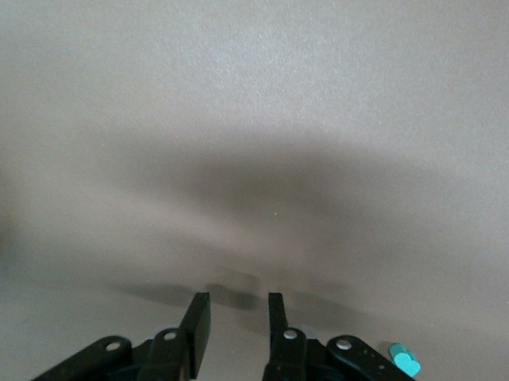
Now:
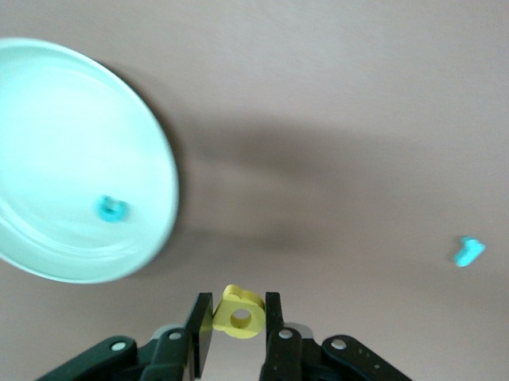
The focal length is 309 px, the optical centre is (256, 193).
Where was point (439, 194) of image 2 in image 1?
[358, 280]
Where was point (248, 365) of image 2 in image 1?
out of view
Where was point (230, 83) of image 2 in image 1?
[37, 70]
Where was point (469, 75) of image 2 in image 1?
[407, 101]
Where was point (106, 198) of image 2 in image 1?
out of view
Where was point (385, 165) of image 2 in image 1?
[276, 226]
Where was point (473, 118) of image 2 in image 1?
[413, 169]
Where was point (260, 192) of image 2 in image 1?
[87, 244]
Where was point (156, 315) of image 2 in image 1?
out of view
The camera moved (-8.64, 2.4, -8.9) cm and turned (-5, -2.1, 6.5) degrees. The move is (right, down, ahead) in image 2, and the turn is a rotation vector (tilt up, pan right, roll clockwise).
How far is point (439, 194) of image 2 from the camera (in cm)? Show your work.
In image 1: (358, 280)
Lens distortion: small
With the camera's turn undone = (358, 280) rotated by (5, 2.1, -6.5) degrees = (376, 240)
Shift in x = 376 − 439 = -63 px
Pixels from centre = 376 − 256 = 120 px
Depth = (focal length × move right − pixels from centre × move ahead) / shift = (309 × (-8.64) − 120 × (-8.9)) / (-63) = (-2669.76 − (-1068)) / (-63) = -1601.76 / (-63) = 25.4 cm
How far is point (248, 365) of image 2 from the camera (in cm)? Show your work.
In image 1: out of view, so can't triangulate
Depth ≈ 32.5 cm
